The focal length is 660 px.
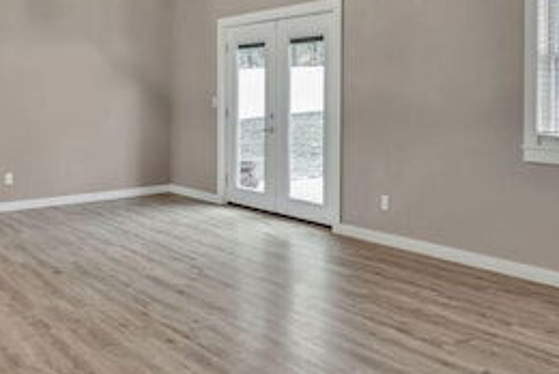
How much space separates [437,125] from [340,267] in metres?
1.30

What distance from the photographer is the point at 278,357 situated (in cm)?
329

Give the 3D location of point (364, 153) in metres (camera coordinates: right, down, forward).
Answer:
(0.74, -0.30, 5.71)

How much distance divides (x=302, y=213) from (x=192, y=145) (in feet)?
6.62

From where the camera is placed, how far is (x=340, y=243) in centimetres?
564

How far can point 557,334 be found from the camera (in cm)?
356

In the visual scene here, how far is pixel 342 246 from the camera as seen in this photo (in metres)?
5.55

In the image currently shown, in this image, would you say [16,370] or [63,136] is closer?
[16,370]

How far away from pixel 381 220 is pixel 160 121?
361 centimetres

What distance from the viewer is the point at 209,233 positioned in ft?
19.8

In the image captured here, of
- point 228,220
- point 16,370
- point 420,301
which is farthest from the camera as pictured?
point 228,220

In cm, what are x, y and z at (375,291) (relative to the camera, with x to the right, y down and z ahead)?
(61, 65, 433)

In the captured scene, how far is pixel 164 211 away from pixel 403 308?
12.0 feet

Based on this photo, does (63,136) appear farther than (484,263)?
Yes

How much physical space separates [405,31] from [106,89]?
12.9 feet

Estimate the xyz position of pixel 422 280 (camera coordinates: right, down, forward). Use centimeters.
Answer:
(97, 61, 456)

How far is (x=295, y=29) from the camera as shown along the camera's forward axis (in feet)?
20.7

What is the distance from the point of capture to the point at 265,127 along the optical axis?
6.89 m

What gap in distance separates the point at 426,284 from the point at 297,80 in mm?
2710

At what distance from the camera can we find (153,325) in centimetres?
373

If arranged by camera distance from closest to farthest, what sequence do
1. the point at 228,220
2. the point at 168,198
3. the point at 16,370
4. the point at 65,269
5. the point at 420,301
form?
the point at 16,370 < the point at 420,301 < the point at 65,269 < the point at 228,220 < the point at 168,198

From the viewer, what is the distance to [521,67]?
173 inches

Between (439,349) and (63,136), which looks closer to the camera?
(439,349)
